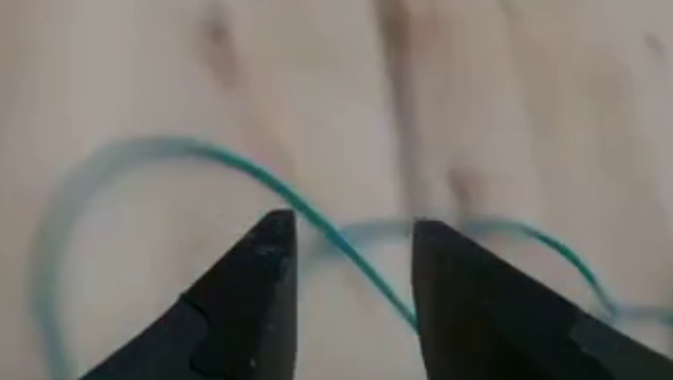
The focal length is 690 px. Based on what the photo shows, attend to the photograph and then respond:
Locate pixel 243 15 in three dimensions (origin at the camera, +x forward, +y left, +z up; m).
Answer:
(0.204, 0.029, 0.053)

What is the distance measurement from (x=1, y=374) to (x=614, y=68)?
206 millimetres

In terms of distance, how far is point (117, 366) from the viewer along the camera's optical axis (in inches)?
2.41

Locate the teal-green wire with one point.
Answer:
[168, 147]

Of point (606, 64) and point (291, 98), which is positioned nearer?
point (291, 98)

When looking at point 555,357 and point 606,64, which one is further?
point 606,64

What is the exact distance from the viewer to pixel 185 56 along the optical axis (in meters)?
0.196

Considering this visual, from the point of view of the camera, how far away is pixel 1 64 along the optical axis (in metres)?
0.181

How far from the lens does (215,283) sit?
79mm

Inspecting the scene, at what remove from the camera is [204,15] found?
0.658 feet

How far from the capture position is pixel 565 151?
221 mm

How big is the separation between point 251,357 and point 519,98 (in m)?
0.177

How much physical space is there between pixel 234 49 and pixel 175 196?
0.156 feet

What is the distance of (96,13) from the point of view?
0.630 feet

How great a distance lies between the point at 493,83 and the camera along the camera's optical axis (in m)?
0.221

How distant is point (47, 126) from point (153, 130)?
0.093 feet

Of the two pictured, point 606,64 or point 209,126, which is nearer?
point 209,126

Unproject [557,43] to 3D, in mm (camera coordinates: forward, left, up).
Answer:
(231, -73, 49)
